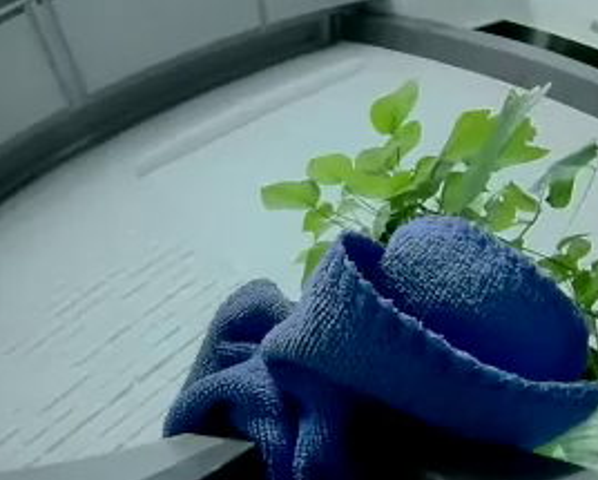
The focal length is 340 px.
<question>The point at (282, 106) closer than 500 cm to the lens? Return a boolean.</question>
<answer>true</answer>
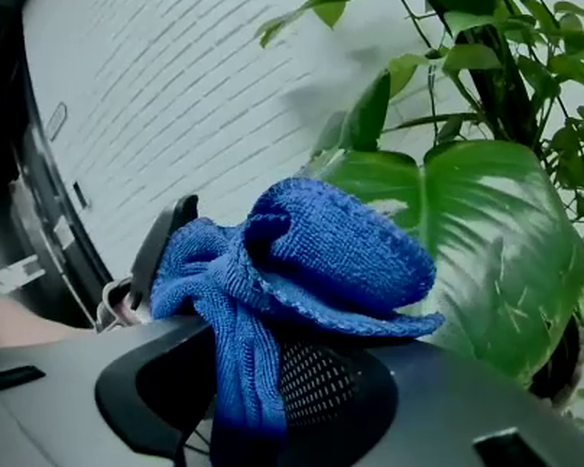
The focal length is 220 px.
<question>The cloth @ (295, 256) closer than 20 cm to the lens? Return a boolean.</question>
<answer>true</answer>
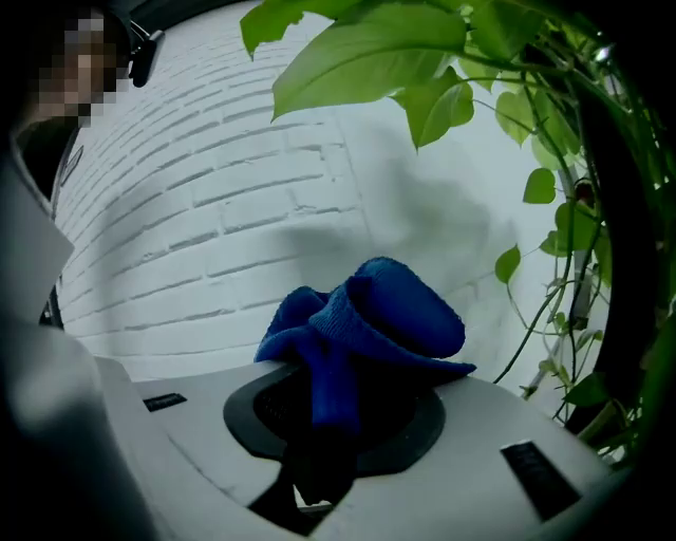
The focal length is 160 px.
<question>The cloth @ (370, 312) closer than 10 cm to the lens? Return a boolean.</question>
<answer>true</answer>
